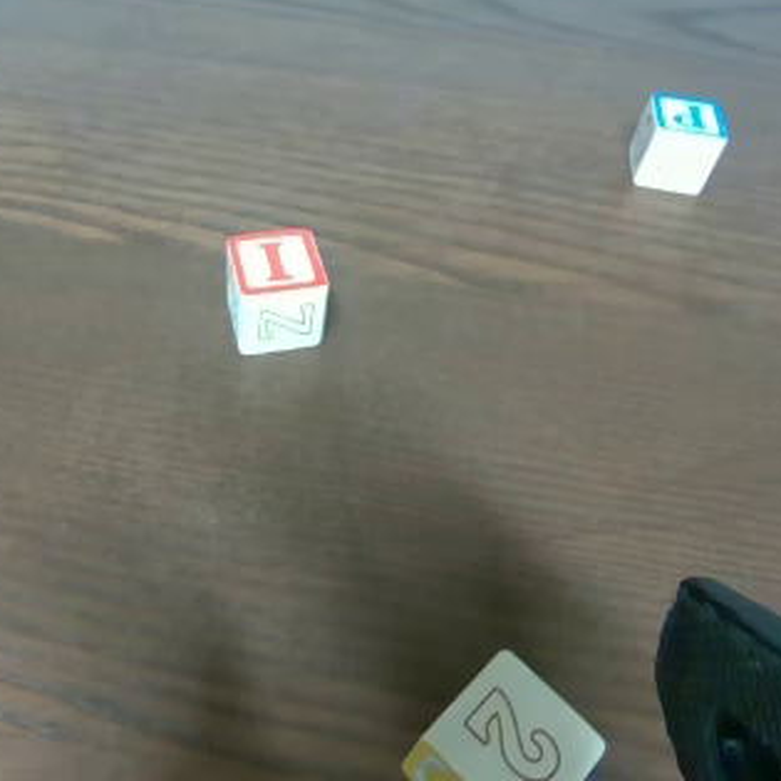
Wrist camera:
Input: Quick one: is the cube located at (276, 281) under 1.3cm wide? (yes/no)
Output: No.
Input: Camera distance of the cube located at (276, 281)? Reply in plain English.
Output: I'd estimate 26.6cm.
